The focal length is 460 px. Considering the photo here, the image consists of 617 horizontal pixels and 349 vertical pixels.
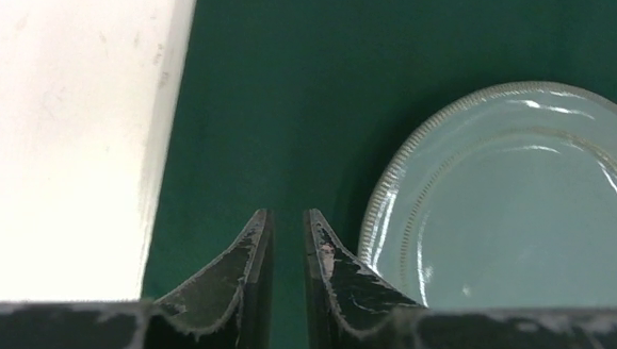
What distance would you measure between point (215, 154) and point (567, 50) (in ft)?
0.771

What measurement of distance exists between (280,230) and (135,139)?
10.0cm

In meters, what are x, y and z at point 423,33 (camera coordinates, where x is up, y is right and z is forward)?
(0.088, 0.071, 0.287)

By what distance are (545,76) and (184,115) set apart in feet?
0.748

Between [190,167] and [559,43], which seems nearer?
[190,167]

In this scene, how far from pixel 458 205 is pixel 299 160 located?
0.330ft

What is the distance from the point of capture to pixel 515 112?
0.918 ft

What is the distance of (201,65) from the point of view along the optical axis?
26.5 centimetres

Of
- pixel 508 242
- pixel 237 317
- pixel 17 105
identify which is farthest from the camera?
pixel 508 242

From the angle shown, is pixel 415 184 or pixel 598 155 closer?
pixel 415 184

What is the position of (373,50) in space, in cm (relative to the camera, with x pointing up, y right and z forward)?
(7.6, 4.0, 28.2)

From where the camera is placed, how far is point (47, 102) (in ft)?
0.850

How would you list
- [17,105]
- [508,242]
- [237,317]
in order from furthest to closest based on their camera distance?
[508,242] > [17,105] > [237,317]

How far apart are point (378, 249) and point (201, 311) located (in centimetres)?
20.6

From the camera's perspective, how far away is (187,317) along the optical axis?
70mm

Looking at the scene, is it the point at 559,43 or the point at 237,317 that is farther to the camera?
the point at 559,43

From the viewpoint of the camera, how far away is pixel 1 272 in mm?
256

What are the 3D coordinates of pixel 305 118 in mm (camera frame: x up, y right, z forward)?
(33, -2, 275)

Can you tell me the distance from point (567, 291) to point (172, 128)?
10.38 inches

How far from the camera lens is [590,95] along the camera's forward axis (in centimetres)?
28.4

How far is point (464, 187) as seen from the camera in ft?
0.929

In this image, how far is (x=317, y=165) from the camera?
276 mm

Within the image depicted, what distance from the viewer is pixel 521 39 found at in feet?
0.971
